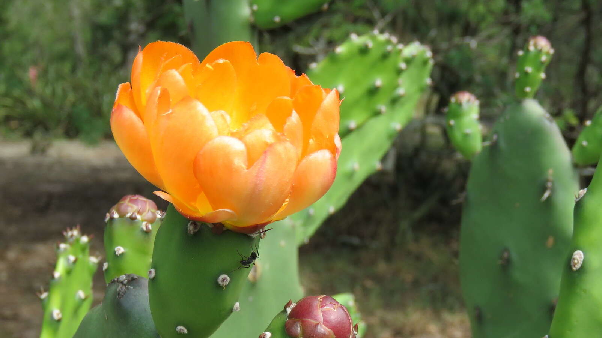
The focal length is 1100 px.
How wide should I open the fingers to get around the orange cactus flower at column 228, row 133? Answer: approx. 6.1 cm
